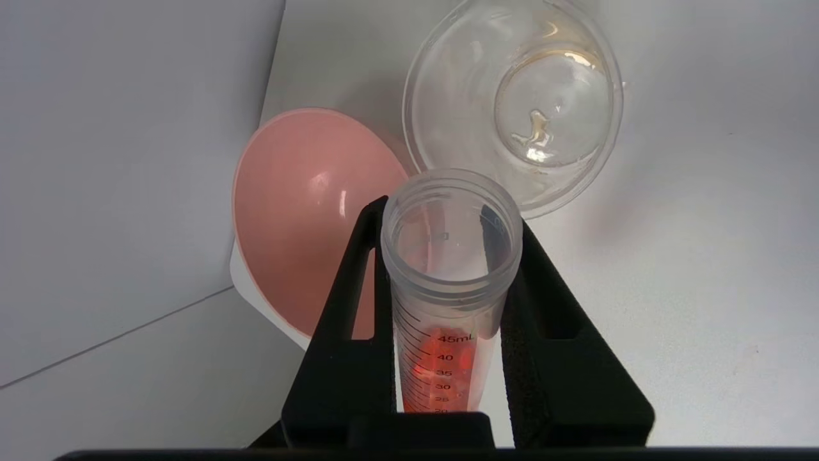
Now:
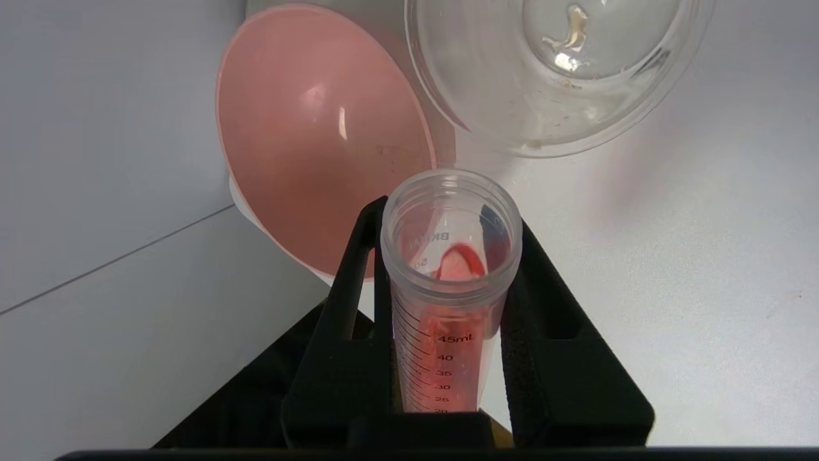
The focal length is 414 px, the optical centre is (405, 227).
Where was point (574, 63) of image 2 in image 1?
[540, 154]
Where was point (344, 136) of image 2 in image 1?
[343, 215]
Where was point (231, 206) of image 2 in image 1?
[230, 288]
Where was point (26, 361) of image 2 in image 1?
[7, 445]
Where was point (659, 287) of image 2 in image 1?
[635, 349]
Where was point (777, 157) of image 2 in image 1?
[712, 227]
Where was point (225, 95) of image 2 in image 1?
[242, 181]
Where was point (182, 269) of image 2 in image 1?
[177, 349]
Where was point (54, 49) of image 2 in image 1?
[102, 143]
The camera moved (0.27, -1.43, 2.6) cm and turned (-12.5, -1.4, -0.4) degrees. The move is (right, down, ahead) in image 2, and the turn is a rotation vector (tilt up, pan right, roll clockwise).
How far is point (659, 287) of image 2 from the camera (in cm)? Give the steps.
Same point in image 1: (635, 349)
Lens distortion: small
Corrected for the turn = (635, 349) rotated by (12.5, 1.4, 0.4) degrees = (639, 258)
Parallax in y = 258 - 287 = -29 px
Pixels from centre = 258 - 227 = 31 px
Depth = (focal length * move down - pixels from centre * move ahead) / parallax = (414 * (-1.43) - 31 * 2.6) / (-29) = (-592.02 - 80.6) / (-29) = -672.62 / (-29) = 23.2 cm
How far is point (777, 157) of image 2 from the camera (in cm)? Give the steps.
Same point in image 1: (712, 227)
Lens distortion: small
Corrected for the turn = (712, 227) rotated by (12.5, 1.4, 0.4) degrees = (736, 137)
Parallax in x = 736 - 777 = -41 px
Pixels from centre = 736 - 405 = 331 px
Depth = (focal length * move right - pixels from centre * move ahead) / parallax = (414 * 0.27 - 331 * 2.6) / (-41) = (111.78 - 860.6) / (-41) = -748.82 / (-41) = 18.3 cm
